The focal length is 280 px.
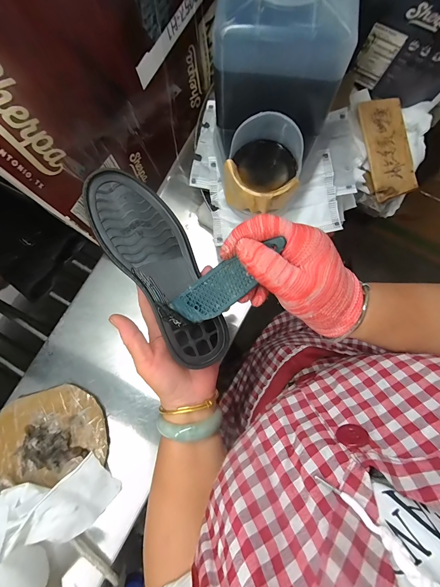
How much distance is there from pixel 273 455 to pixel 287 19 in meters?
0.380

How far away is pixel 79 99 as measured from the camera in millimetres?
255

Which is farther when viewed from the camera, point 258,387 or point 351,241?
point 351,241

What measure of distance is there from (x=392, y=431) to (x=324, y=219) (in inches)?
10.36

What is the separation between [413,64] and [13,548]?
79.2cm

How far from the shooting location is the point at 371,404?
24.1 cm

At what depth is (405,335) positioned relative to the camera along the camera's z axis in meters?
0.248

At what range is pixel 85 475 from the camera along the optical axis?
364 millimetres

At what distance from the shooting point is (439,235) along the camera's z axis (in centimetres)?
94.2

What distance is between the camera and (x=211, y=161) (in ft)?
1.314

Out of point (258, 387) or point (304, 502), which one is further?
point (258, 387)

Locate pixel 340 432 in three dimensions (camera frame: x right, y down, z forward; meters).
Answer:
(0.097, 0.112, 0.224)

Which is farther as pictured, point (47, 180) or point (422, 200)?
point (422, 200)

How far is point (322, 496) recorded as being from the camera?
19.7 cm

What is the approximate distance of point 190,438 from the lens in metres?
0.274

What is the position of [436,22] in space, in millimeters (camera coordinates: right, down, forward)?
(253, -316, 325)

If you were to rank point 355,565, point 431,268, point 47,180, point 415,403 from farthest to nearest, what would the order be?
point 431,268 > point 47,180 > point 415,403 > point 355,565

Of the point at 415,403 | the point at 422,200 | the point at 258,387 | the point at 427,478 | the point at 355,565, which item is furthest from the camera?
the point at 422,200

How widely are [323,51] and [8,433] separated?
1.887 feet

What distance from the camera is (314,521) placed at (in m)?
0.189

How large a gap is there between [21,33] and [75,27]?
4.6cm

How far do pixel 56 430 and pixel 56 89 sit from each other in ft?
1.285

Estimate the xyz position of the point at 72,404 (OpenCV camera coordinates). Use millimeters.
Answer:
(-205, 154, 386)
